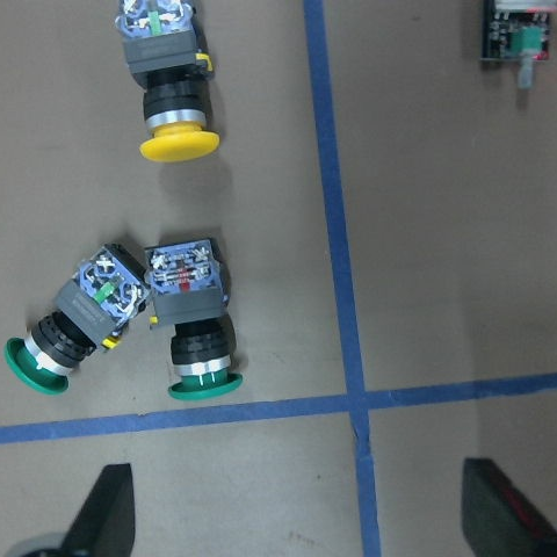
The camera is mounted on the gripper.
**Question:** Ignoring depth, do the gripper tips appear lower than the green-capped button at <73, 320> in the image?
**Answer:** Yes.

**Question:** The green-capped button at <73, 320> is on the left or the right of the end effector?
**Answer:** Left.

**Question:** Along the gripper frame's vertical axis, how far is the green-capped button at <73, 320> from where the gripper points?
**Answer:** 2.6 cm up.

